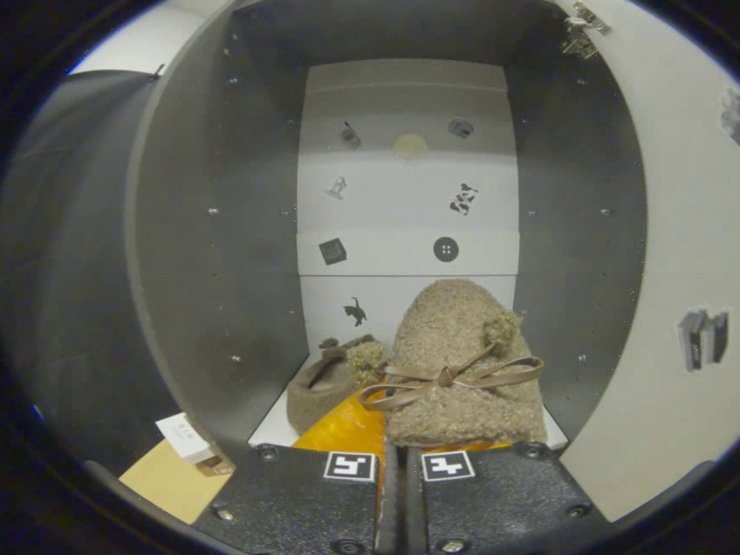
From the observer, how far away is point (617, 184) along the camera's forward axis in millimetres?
144

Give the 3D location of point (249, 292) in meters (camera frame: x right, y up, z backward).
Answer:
(-0.137, -0.020, -0.292)

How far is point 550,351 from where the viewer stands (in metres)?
0.271

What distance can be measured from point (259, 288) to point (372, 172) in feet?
0.791

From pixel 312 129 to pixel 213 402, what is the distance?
443 mm

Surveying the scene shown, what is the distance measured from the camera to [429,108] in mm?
342

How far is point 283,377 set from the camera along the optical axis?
353 millimetres

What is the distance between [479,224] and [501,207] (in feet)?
0.155

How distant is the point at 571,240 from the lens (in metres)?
0.233

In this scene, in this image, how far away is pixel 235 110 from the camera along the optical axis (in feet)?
0.710

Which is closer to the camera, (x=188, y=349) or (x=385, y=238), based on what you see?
(x=188, y=349)

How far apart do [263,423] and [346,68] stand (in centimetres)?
62.0

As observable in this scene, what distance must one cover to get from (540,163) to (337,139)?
11.75 inches

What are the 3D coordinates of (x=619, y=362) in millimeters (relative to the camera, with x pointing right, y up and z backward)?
(203, -85, -144)

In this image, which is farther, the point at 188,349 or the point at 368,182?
the point at 368,182

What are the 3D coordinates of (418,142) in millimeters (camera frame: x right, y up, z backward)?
(67, 228, -357)

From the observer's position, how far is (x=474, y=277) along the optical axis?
1.266 feet

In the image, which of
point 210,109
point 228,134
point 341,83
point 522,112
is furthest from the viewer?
point 341,83

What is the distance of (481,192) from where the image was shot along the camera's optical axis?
14.17 inches

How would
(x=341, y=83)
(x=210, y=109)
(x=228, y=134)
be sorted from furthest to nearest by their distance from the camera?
(x=341, y=83), (x=228, y=134), (x=210, y=109)

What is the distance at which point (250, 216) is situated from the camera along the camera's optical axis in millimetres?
288

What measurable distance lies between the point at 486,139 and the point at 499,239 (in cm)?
18.1

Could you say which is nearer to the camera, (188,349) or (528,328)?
(188,349)
